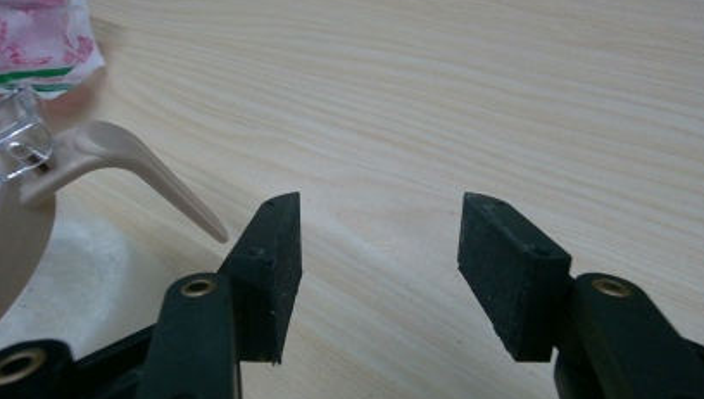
[request] Which has more distance from the camera: the spot at (528,299) or the spot at (632,35)?
[reply] spot at (632,35)
[request] What depth would a depth sensor at the camera report for the spot at (23,95) (inches)? Number only.
[reply] 3.6
[request] The spot at (140,107) or the spot at (471,120), farther from camera?
[reply] spot at (140,107)
